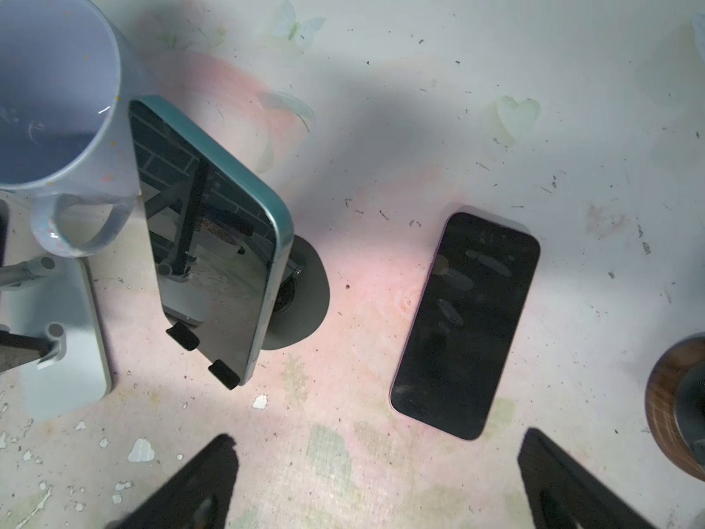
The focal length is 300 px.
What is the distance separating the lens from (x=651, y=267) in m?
0.21

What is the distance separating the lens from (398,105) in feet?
0.80

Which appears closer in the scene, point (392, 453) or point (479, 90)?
point (392, 453)

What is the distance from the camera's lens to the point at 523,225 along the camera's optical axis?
221 millimetres

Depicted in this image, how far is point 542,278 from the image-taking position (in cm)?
21.5

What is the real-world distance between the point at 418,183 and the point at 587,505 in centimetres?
20.6

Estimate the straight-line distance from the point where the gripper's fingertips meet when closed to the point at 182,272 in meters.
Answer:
0.12

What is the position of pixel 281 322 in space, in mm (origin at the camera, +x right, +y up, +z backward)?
(-54, -43, -235)

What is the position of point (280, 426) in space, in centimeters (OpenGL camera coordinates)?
(-5.4, -11.6, -22.7)

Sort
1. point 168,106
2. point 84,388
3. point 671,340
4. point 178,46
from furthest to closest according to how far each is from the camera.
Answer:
point 178,46
point 84,388
point 671,340
point 168,106

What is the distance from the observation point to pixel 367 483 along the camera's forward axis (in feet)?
0.70

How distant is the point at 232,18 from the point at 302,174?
0.14 meters

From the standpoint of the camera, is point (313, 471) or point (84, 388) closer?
point (313, 471)

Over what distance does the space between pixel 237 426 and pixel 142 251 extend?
0.15 meters

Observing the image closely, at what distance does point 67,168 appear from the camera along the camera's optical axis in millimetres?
180

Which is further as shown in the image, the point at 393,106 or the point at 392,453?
the point at 393,106

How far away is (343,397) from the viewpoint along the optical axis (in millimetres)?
223

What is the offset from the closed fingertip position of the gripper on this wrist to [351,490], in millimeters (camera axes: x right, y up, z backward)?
(-6, -103, -123)

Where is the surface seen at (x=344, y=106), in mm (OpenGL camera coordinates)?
(-5, 120, -248)

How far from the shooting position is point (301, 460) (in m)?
0.22

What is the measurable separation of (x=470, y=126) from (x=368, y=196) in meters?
0.10

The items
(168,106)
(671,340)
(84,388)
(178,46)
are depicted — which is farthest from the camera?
(178,46)

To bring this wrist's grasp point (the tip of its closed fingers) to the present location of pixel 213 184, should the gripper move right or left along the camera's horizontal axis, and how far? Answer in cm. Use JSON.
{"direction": "left", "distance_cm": 5.1}

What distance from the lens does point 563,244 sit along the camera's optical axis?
21.6 cm

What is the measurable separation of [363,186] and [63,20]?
0.21m

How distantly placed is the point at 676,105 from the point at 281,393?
369mm

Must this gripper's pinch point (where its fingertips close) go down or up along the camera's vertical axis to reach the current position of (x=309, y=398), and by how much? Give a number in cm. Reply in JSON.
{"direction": "down", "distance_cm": 4.2}
